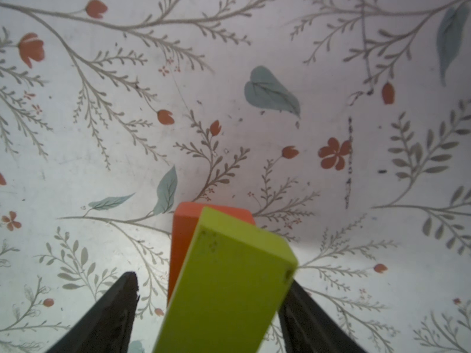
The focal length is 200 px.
depth reading for the green block at (x=225, y=290) (mm) ... 56
the green block at (x=225, y=290) left/right from fingers (mm) ... 6 to the right
